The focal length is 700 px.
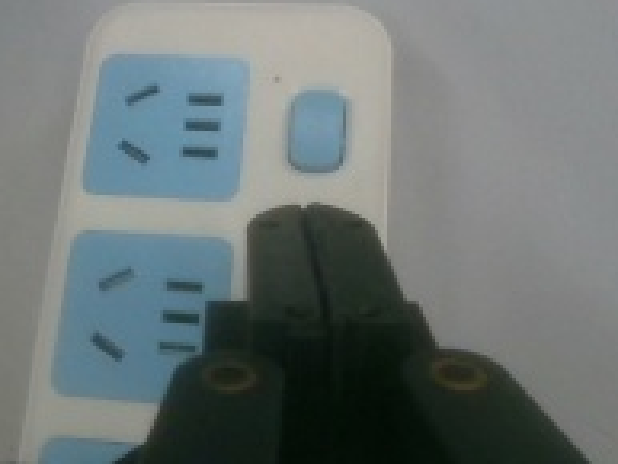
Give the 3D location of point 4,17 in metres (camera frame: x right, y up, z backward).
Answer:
(-0.087, 0.061, -0.189)

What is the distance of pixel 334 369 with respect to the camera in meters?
0.080

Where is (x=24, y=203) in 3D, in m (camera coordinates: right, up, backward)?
(-0.075, 0.008, -0.175)

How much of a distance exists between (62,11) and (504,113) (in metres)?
0.124

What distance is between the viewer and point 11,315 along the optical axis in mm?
168

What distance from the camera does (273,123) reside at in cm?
15.0

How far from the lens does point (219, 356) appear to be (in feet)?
0.245

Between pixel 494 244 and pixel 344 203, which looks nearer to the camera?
pixel 344 203

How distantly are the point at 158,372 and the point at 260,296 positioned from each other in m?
0.060

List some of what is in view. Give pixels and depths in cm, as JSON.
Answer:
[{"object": "strip", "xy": [155, 56], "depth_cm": 15.4}, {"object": "end switch", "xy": [318, 126], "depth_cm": 14.8}]

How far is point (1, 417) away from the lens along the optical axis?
16.2 cm

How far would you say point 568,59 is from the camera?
0.185 m

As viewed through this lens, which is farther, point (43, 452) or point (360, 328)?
point (43, 452)

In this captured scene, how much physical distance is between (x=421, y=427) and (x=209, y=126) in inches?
3.83

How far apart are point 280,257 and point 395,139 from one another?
0.309 feet

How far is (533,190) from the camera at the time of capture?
0.176 m

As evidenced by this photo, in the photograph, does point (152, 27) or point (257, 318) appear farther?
point (152, 27)

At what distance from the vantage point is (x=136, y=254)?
0.142 m
